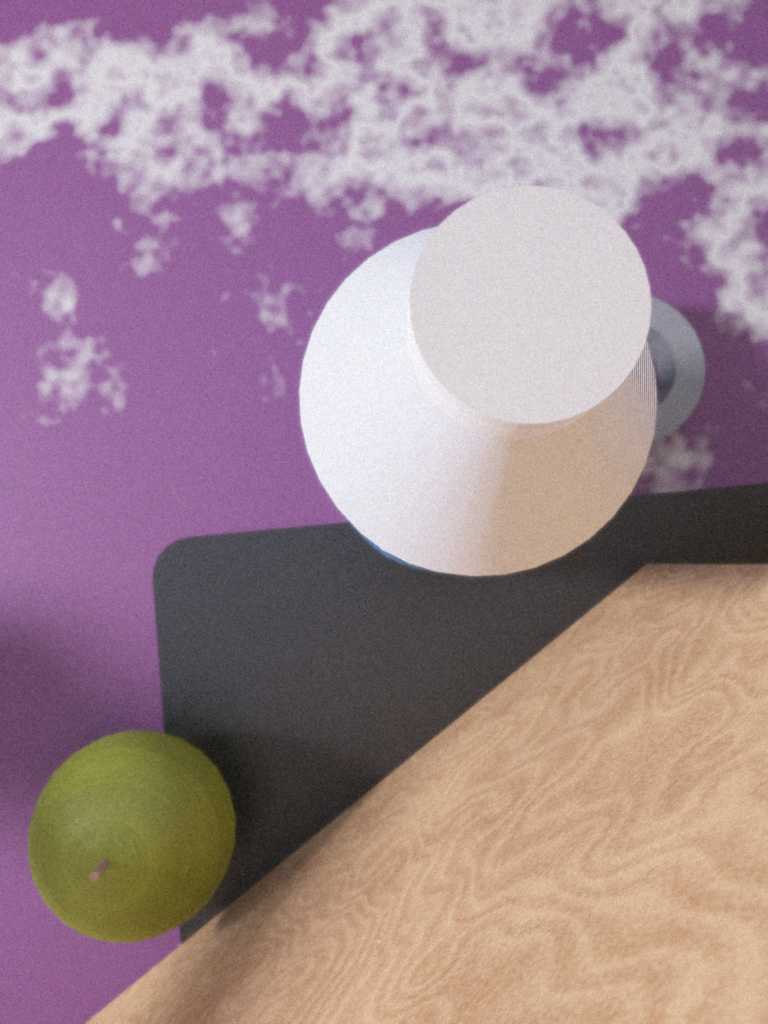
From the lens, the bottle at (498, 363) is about 11cm away.
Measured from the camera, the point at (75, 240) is 32cm away.
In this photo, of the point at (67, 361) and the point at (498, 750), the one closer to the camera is the point at (498, 750).
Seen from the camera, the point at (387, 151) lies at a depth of 32cm.
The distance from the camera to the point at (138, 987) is 29cm.
